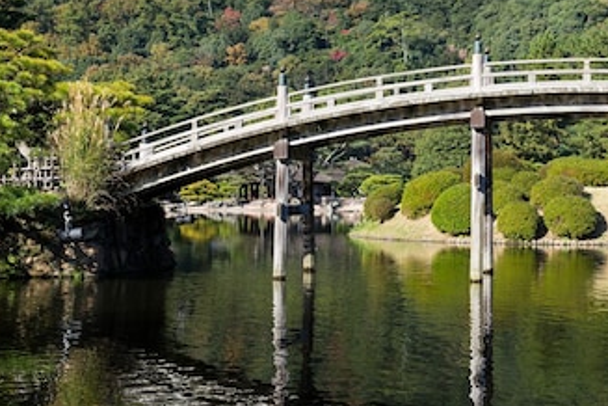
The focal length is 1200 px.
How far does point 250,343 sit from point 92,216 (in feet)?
51.9

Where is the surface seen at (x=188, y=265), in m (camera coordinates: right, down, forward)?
(-4.77, 2.58, 50.40)

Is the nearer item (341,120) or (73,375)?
(73,375)

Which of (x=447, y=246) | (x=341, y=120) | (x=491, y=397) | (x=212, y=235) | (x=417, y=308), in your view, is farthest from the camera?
(x=212, y=235)

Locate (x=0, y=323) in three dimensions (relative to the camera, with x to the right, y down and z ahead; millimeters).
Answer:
(-7798, 3080, 31703)

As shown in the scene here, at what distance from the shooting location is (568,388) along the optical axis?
914 inches

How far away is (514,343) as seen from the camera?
28.6m

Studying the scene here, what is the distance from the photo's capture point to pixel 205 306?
120ft

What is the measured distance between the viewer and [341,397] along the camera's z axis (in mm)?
22859

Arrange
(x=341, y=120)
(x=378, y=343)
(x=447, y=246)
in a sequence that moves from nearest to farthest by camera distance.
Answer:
(x=378, y=343)
(x=341, y=120)
(x=447, y=246)

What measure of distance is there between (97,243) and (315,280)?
7.97m

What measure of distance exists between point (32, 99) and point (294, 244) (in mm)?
21898

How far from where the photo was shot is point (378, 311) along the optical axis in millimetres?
34574

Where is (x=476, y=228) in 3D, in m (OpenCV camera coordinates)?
(5.83, 0.85, 40.25)

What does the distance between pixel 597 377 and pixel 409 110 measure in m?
18.2

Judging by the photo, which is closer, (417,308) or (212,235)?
(417,308)

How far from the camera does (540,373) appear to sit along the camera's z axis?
81.4 feet

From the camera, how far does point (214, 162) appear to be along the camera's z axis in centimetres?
4366

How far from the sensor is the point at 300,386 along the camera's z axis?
23942 millimetres

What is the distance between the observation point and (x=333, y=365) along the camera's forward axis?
2613cm

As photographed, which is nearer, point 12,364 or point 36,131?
point 12,364

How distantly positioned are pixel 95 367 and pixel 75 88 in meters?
21.9

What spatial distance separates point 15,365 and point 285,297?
1388 cm
